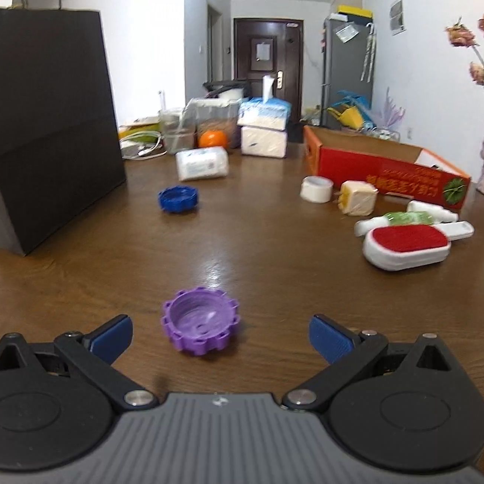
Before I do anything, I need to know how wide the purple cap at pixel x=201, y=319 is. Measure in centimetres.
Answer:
about 5.4 cm
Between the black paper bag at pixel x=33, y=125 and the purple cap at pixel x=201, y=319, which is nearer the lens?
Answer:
the purple cap
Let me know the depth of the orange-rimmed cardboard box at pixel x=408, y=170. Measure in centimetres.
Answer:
about 38.5 cm
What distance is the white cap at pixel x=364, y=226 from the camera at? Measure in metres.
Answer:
about 0.294 m
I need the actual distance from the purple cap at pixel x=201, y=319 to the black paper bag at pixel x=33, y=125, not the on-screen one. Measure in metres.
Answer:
about 0.301 m
